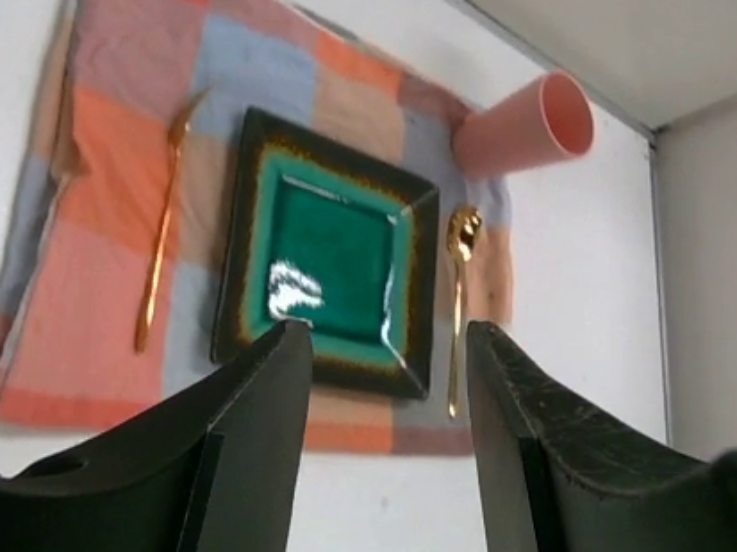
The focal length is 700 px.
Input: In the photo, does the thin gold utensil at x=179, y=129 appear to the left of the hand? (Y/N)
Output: Y
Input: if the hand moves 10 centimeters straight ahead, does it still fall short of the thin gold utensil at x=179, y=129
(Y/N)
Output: Y
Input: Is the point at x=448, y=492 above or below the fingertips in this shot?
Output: below
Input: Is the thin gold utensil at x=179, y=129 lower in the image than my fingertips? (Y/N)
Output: N
